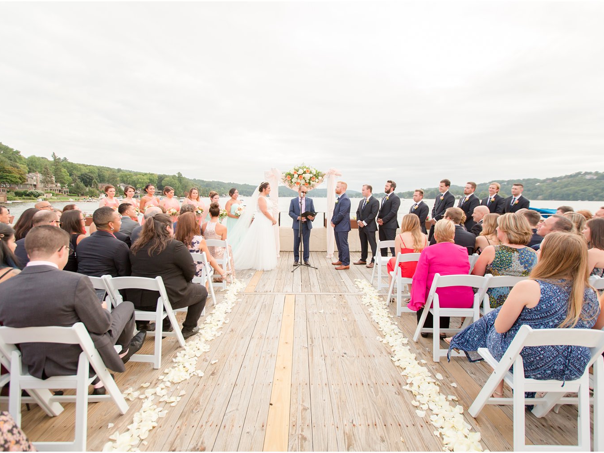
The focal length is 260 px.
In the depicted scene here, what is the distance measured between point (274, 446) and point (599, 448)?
6.70 ft

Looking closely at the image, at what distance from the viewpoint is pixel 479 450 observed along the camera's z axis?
1719 mm

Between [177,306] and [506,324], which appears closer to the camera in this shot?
[506,324]

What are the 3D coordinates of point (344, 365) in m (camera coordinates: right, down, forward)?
(0.44, 1.44, 2.73)

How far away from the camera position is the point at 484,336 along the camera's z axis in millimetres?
2266

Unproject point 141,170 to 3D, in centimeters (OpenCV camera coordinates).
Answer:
(-525, -182, 859)

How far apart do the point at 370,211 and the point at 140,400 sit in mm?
5890

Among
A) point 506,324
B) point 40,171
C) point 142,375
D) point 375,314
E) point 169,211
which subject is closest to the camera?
point 506,324

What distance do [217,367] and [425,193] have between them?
286 inches

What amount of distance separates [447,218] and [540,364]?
2.11m

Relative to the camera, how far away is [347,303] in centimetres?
439

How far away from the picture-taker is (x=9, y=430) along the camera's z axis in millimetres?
1097

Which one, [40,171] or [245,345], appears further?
[40,171]

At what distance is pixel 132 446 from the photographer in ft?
5.68

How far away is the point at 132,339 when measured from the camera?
2658mm

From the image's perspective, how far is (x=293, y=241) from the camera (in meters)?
8.91

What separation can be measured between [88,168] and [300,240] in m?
7.46

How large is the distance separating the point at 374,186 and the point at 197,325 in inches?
215

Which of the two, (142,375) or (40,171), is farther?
(40,171)

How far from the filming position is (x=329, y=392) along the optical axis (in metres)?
2.32

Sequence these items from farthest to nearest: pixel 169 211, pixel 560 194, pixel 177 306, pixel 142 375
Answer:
pixel 560 194, pixel 169 211, pixel 177 306, pixel 142 375

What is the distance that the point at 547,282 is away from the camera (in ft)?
5.81

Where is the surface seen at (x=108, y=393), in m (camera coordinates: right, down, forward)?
(-1.58, 1.37, 2.14)
